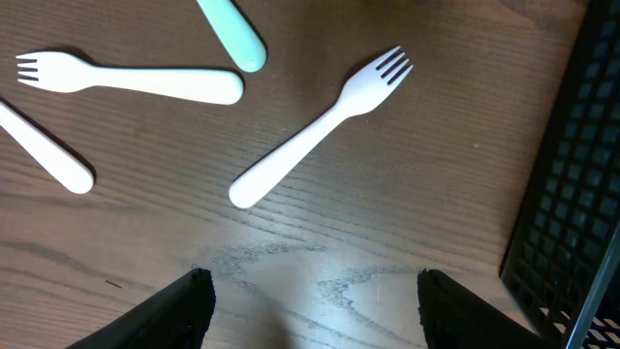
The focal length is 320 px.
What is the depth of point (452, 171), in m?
0.23
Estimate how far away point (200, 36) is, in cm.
21.3
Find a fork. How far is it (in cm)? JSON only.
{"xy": [375, 81], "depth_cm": 20.8}
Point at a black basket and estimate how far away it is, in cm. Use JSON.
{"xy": [560, 277], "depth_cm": 18.2}
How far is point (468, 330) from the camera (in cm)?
6.8
